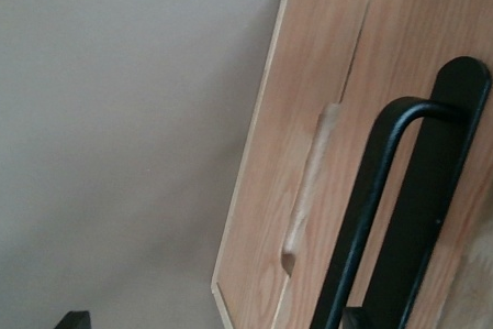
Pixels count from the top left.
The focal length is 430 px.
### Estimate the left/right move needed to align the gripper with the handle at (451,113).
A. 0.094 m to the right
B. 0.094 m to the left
A. 0.094 m to the right

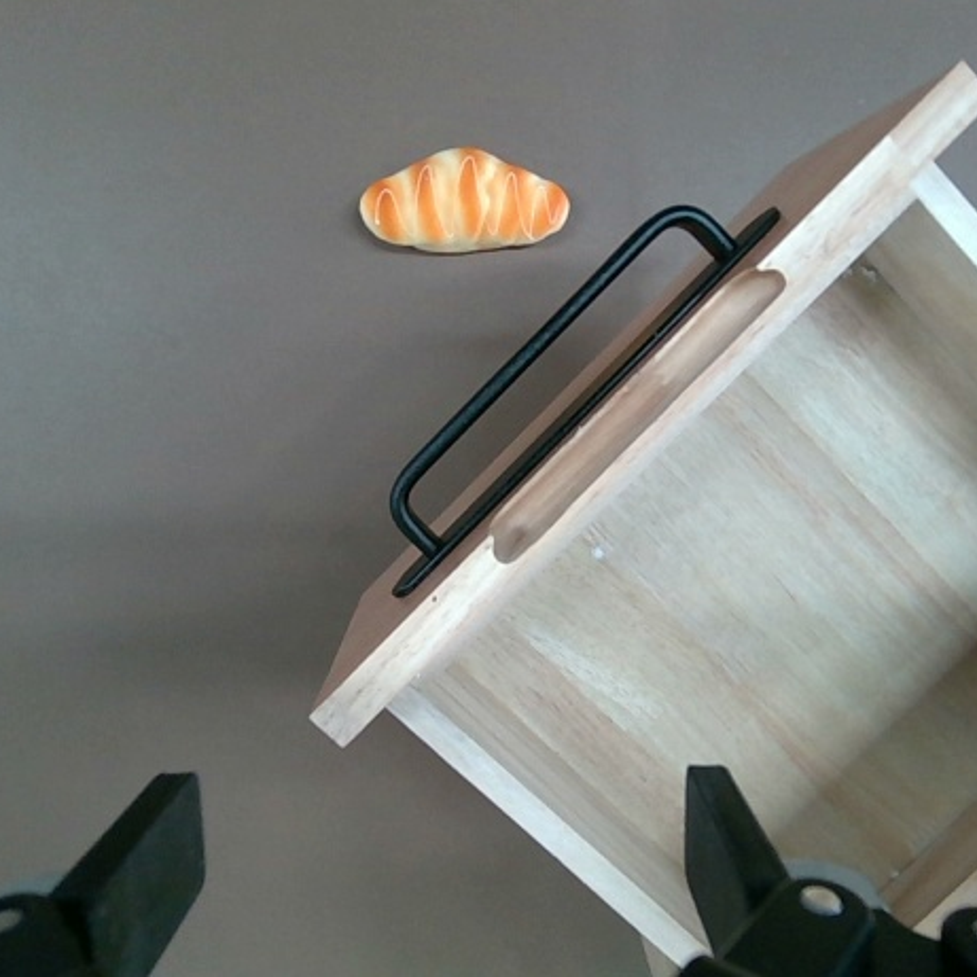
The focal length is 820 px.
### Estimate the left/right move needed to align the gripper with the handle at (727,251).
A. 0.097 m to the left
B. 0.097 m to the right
B. 0.097 m to the right

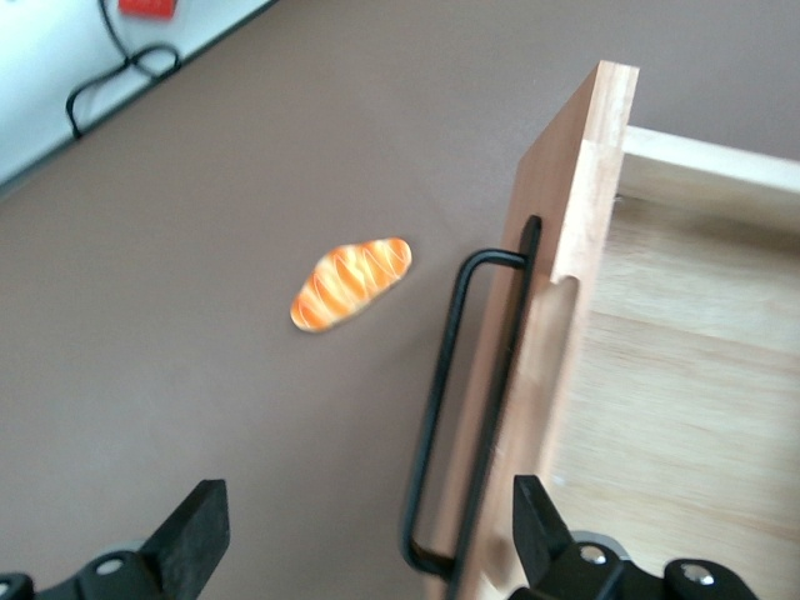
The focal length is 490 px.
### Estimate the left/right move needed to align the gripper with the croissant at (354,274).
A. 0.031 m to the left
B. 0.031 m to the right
A. 0.031 m to the left

